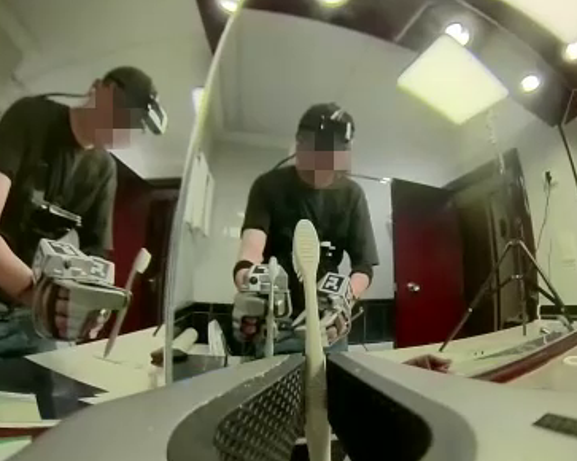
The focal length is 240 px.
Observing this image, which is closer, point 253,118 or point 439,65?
point 439,65

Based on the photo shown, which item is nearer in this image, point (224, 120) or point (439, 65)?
point (439, 65)

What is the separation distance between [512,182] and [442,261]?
83.4cm

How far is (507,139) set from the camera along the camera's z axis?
125.6cm

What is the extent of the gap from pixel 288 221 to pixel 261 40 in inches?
36.76

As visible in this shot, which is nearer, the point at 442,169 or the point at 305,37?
the point at 305,37

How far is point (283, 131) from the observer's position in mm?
1759

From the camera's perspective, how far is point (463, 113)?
0.863 m

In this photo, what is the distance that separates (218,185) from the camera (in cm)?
173.8

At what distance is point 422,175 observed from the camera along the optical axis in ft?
6.766

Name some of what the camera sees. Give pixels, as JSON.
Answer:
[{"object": "toothbrush", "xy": [312, 356]}, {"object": "corner mirror", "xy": [447, 197]}]

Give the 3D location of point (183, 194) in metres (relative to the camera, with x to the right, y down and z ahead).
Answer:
(-0.112, -0.038, 0.246)

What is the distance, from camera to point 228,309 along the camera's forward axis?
158.0 centimetres

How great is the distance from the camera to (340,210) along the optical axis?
927 mm

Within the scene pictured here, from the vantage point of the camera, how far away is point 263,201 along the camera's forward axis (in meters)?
0.922

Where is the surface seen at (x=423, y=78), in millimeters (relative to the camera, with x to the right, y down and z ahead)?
(531, -619, 777)

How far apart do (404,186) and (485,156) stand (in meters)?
0.753

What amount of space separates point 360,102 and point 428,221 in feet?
3.676
